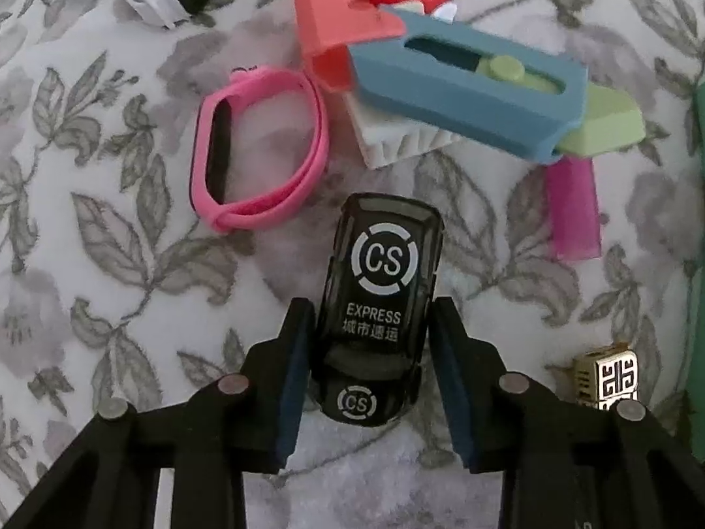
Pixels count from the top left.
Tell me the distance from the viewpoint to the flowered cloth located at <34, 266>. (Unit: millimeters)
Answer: 144 millimeters
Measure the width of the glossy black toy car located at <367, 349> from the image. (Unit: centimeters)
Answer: 2.8 centimeters
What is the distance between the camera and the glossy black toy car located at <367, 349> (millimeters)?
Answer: 102 millimeters
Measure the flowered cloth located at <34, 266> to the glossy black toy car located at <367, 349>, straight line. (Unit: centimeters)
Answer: 16.8 centimeters
